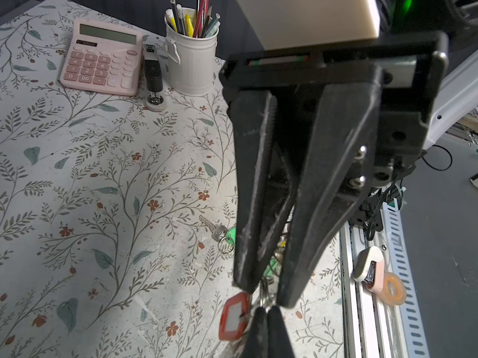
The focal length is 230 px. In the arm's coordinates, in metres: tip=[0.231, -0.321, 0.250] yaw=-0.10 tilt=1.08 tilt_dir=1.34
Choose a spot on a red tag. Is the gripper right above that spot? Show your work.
Red tag: at (228, 334)
Going straight down, the gripper lands at: (218, 346)
Offset right in the image ≈ -0.012 m, after correcting for the viewing angle (in raw pixels, the point is right of the landing spot)
Offset up in the image ≈ -0.002 m
Image right, in the arm's axes = (cos(yaw), sin(yaw)) = (cos(-0.10), sin(-0.10)) = (0.995, -0.100)
Image up, in the arm's axes = (-sin(yaw), cos(yaw)) = (0.100, 0.995)
Move = offset right * image right + offset up * image up = -0.012 * (0.995, -0.100) + (-0.002) * (0.100, 0.995) = (-0.012, -0.001) m
Target = tip + move = (0.231, -0.321) + (-0.012, -0.001) = (0.219, -0.322) m
Distance to move = sqrt((-0.012)^2 + (-0.001)^2) = 0.012 m
Lined up (within 0.02 m)? 0.012 < 0.02, so yes
